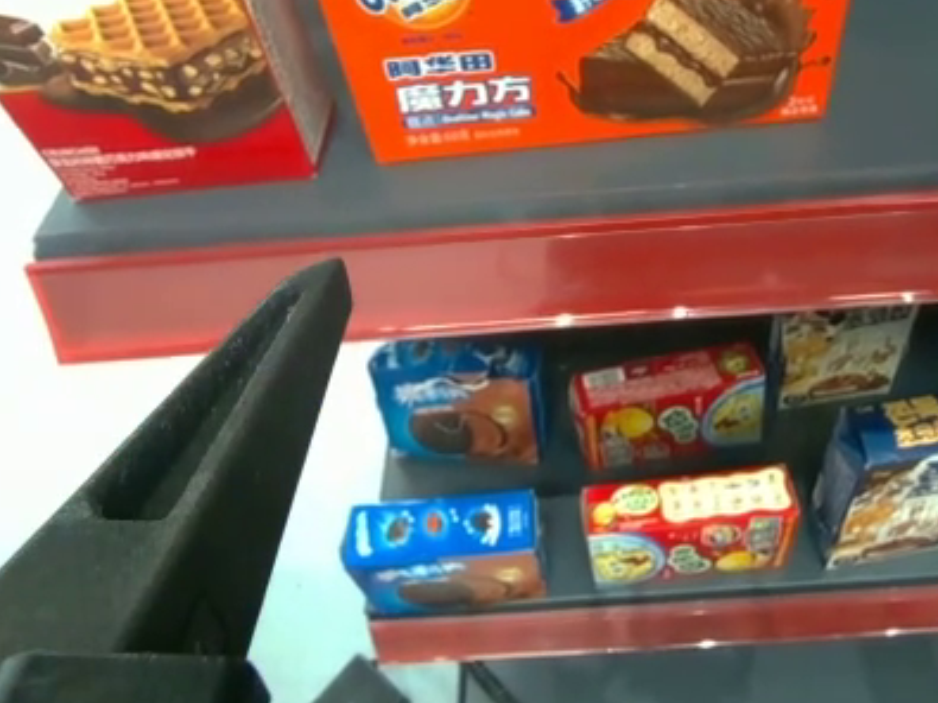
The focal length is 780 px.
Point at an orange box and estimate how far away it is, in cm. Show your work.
Position in the image: (566, 20)
Opposite edges: (331, 30), (841, 30)
Span in the image = 841 - 331 = 510 px
Physical span ≈ 16.5 cm
Depth = focal length · physical span / span in the image = 780 · 16.5 / 510 = 25.2 cm
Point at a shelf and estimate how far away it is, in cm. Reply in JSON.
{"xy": [685, 255], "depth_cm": 26.6}
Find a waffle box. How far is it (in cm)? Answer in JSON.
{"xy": [127, 20], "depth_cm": 22.9}
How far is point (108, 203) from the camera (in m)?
0.277
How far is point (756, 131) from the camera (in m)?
0.281
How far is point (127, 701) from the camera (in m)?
0.066
